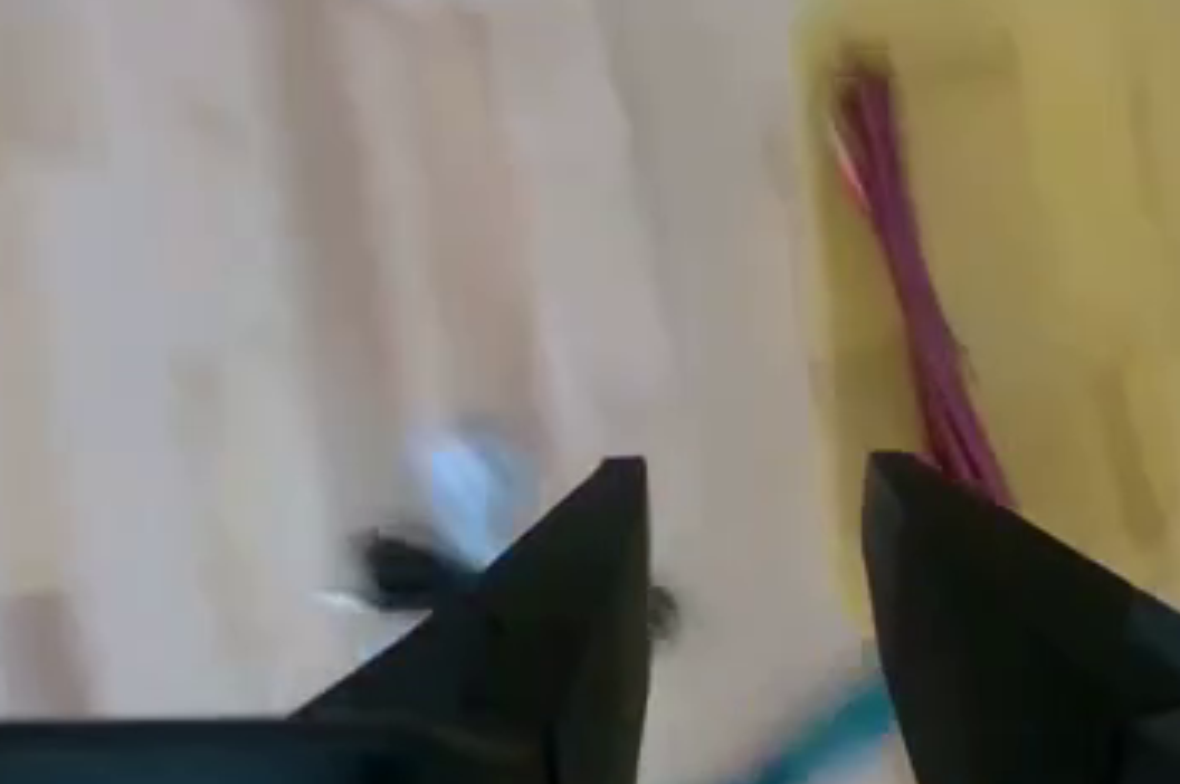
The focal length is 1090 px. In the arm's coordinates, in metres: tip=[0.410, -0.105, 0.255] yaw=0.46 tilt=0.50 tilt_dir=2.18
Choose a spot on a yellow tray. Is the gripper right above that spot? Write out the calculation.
Yellow tray: at (1067, 58)
Going straight down, the gripper lands at: (757, 484)
Gap right in the picture ≈ 0.105 m
Gap up in the picture ≈ 0.139 m
Picture right, in the arm's axes = (cos(yaw), sin(yaw)) = (cos(0.46), sin(0.46)) = (0.896, 0.444)
Picture up, in the arm's axes = (-sin(yaw), cos(yaw)) = (-0.444, 0.896)
Move = gap right × picture right + gap up × picture up = 0.105 × (0.896, 0.444) + 0.139 × (-0.444, 0.896) = (0.032, 0.171) m
New position = tip + move = (0.410, -0.105) + (0.032, 0.171) = (0.442, 0.066) m
Length of the move = √(0.032² + 0.171²) = 0.174 m
Lined up (within 0.02 m)? 0.174 ≥ 0.02, so no
